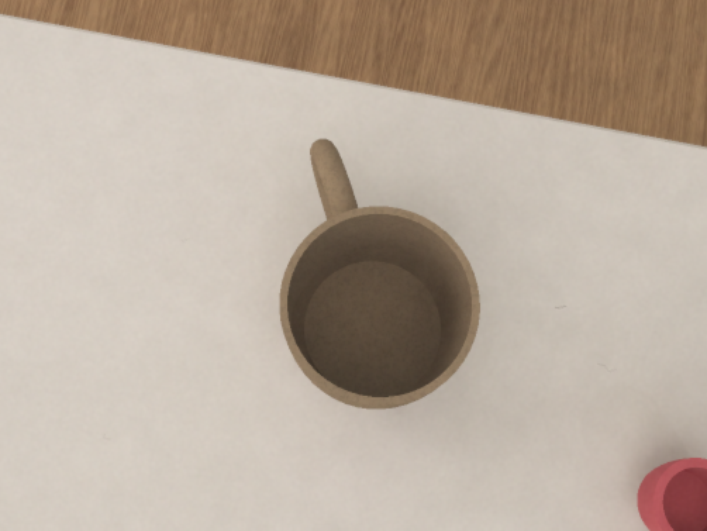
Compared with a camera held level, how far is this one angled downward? 79 deg
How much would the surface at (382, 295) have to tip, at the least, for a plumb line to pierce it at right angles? 0 deg
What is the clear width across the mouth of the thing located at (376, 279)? 65mm
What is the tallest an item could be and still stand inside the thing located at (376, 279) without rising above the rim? 66mm
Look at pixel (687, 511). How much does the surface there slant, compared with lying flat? 0 deg
